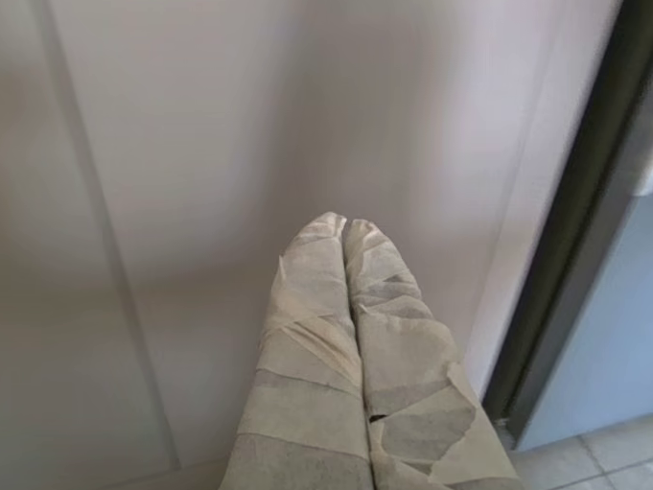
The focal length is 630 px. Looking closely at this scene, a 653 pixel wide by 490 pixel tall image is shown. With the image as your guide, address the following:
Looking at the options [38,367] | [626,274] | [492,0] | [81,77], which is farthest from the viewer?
[626,274]

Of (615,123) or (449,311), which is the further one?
(449,311)

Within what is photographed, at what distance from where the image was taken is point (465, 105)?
0.66 m

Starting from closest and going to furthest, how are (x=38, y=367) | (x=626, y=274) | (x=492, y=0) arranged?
(x=492, y=0) < (x=38, y=367) < (x=626, y=274)

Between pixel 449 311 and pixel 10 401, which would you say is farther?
pixel 449 311

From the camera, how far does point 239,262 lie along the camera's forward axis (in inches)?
27.38

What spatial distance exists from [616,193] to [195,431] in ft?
2.08

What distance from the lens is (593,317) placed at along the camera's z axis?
867 mm

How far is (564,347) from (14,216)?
73.0cm

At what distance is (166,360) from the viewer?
30.09 inches

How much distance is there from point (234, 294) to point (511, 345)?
0.52 metres

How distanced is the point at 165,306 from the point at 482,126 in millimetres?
399

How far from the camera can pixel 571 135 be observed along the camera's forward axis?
745 mm

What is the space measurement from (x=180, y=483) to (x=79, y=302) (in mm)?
454

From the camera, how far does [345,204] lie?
69.0 cm

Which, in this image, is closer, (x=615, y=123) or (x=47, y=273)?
(x=47, y=273)

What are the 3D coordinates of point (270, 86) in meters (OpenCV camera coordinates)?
(-0.053, -0.141, 0.567)

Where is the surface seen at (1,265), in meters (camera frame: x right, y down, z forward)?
(-0.316, 0.019, 0.586)

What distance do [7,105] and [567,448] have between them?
1058mm

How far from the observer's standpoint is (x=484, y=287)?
2.899 ft

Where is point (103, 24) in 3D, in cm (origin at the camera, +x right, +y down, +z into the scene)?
(-17.4, -16.9, 48.0)

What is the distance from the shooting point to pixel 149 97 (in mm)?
532

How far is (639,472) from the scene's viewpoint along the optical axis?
111.9cm
